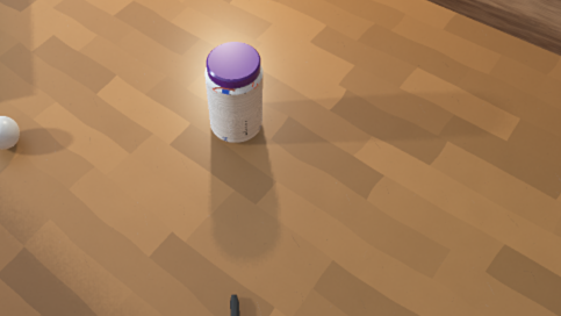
* **the jar at (x=235, y=91) to the spot at pixel (x=430, y=60) dist:** 0.30 metres
* **the jar at (x=235, y=91) z distance from camera:** 0.60 metres
* **camera-to-ball at (x=1, y=133) distance:** 0.63 metres
